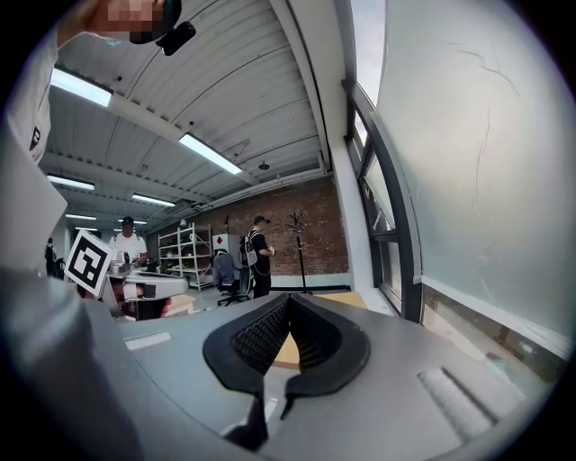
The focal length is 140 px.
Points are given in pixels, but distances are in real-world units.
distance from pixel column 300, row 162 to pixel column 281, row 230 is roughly 5.5 feet
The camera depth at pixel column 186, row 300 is 2.8 feet.
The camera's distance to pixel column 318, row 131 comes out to 5.9 feet.
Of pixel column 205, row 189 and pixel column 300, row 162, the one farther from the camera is pixel column 205, row 189.
